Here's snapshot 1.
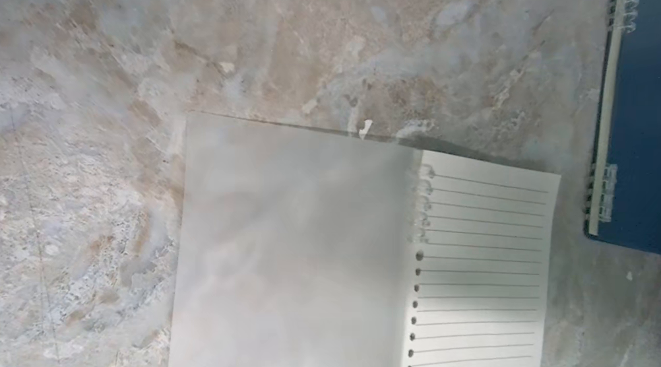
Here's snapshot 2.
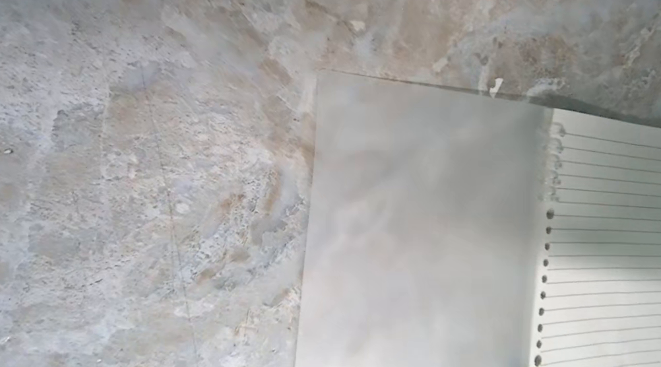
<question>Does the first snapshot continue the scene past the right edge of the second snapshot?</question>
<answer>yes</answer>
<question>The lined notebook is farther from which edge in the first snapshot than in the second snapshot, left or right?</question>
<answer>right</answer>
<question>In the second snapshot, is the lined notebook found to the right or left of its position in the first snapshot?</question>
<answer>right</answer>
